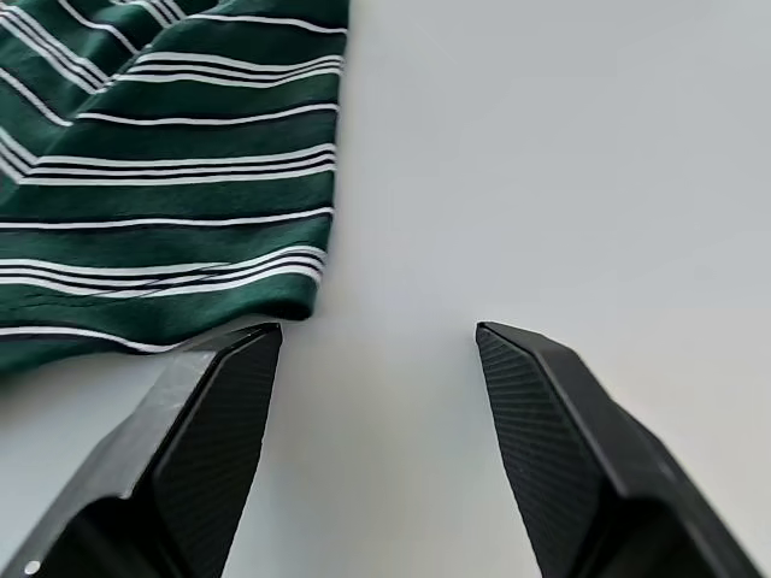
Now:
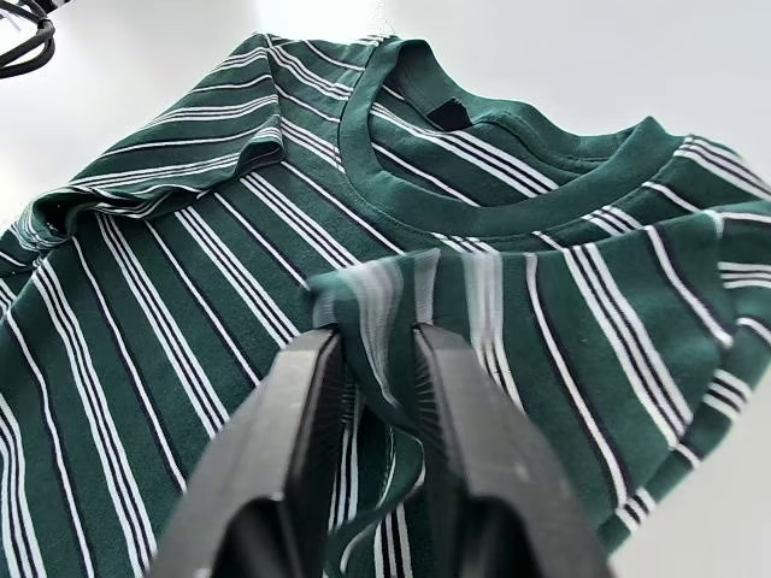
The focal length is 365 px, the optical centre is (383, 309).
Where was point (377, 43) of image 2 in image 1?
out of view
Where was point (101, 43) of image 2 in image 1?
out of view
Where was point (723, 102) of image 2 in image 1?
out of view
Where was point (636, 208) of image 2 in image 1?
out of view
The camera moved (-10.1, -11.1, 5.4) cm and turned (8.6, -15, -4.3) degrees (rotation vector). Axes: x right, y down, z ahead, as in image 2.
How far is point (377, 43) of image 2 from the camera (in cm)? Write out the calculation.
In image 1: out of view, so can't triangulate
Depth: about 20.9 cm
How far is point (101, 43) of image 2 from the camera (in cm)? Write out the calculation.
In image 1: out of view, so can't triangulate
Depth: about 36.9 cm
